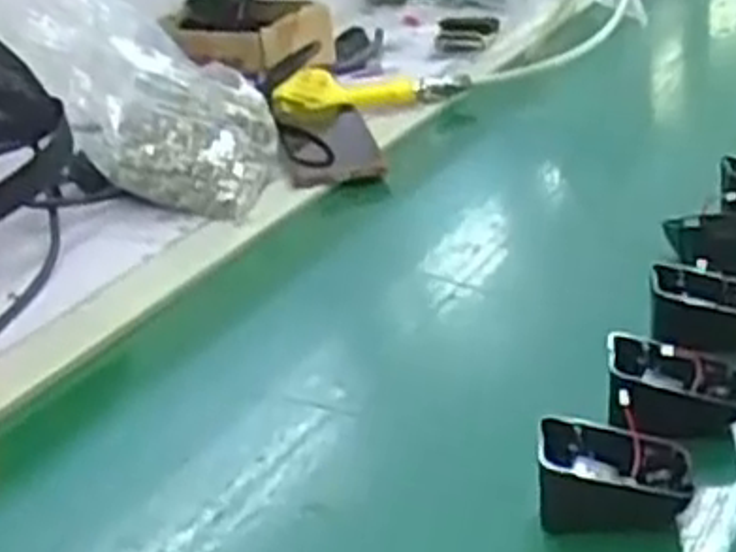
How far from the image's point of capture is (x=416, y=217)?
3.230 ft

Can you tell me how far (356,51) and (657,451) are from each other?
2.538 feet

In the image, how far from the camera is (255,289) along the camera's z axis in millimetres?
854

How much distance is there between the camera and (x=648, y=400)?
57.3 cm

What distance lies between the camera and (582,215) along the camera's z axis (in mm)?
1081

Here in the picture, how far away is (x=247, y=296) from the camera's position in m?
0.845

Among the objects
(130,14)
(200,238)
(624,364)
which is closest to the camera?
(624,364)

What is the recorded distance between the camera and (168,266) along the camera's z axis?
840 millimetres

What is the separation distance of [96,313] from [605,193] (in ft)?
1.696

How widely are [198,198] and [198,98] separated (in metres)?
0.091

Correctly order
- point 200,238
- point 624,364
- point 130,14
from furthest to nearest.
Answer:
1. point 130,14
2. point 200,238
3. point 624,364

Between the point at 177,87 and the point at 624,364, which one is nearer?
the point at 624,364

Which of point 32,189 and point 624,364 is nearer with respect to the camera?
point 624,364

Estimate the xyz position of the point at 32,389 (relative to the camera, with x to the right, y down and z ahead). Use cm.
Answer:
(-19.8, 6.7, 71.0)

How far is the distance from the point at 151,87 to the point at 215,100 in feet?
0.168

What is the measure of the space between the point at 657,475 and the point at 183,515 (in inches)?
8.84

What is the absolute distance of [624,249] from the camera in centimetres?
109.2

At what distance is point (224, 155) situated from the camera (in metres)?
0.918

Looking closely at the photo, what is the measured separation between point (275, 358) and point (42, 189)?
0.244 m

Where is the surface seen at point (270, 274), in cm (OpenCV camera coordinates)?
(-7.2, -0.1, 87.9)

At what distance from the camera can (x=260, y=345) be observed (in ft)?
2.771

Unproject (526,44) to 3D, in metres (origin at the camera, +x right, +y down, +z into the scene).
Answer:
(0.175, -0.256, 1.314)

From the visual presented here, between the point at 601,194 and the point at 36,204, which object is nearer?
the point at 36,204
